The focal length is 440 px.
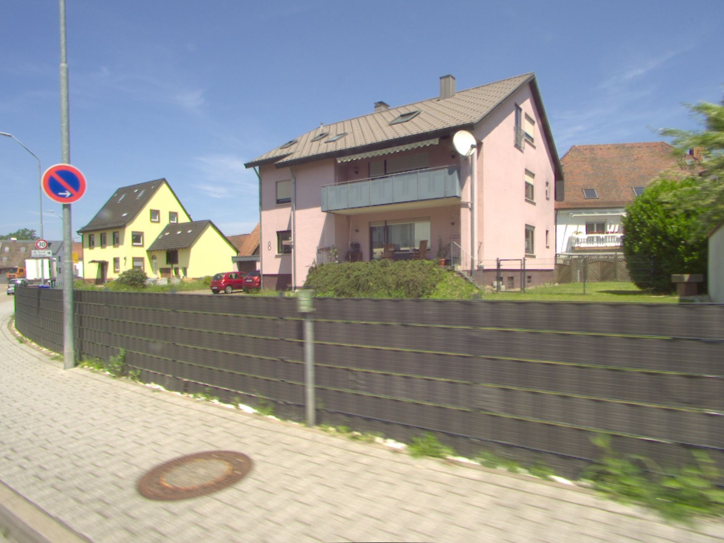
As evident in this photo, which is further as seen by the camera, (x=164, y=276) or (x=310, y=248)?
(x=164, y=276)

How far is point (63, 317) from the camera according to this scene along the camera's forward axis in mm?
8492

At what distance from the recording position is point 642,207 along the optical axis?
14.5 m

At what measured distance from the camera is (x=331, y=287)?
717 inches

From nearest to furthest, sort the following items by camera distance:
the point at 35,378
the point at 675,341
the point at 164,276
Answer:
the point at 675,341 < the point at 35,378 < the point at 164,276

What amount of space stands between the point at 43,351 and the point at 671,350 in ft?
33.4

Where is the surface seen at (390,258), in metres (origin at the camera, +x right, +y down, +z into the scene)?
(1.39, -0.59, 21.29)

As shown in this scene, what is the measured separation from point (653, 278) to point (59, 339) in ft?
53.2

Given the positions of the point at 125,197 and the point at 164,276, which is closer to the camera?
the point at 164,276

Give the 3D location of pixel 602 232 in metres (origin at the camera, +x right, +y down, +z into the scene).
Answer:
(20.46, -3.20, 37.09)

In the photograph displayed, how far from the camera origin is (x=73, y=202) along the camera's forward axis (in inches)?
285

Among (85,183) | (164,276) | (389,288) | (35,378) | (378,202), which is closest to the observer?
(35,378)

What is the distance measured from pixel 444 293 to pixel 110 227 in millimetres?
48678

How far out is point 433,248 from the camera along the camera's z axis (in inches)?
786

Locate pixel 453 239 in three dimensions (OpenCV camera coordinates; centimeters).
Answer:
(404, -136, 1935)

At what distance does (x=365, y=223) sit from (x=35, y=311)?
14.4m

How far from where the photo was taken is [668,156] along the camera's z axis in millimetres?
6619

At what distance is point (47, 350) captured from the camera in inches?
360

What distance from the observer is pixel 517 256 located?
2220 cm

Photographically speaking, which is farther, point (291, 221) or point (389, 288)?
point (291, 221)

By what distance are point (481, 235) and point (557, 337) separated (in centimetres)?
1623

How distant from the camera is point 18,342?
10114 mm

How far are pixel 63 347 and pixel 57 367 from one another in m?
1.40
